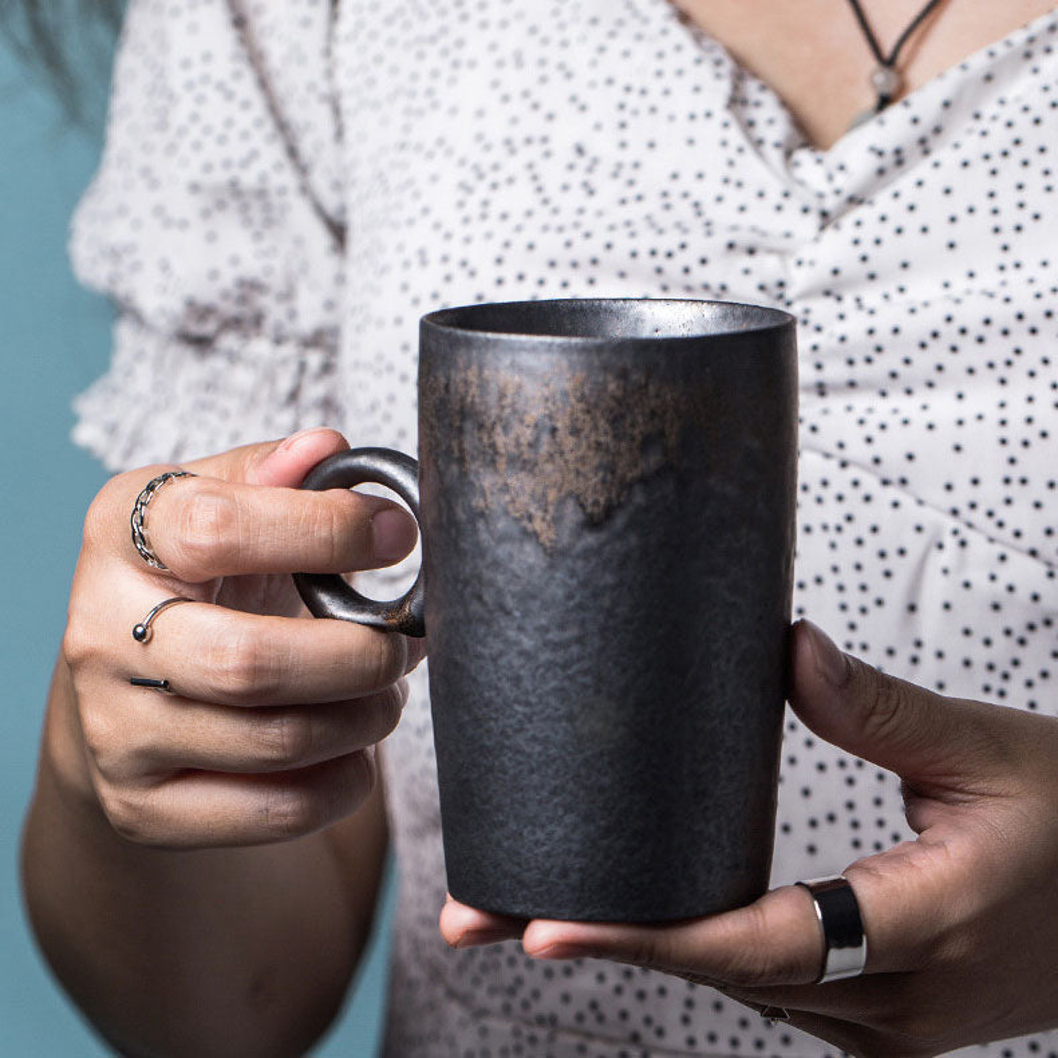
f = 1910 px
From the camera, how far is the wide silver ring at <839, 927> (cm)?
40.1cm
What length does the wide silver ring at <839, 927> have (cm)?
2.2cm
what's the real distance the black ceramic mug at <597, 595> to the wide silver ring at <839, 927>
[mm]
91mm
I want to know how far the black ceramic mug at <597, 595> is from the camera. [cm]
37.6cm
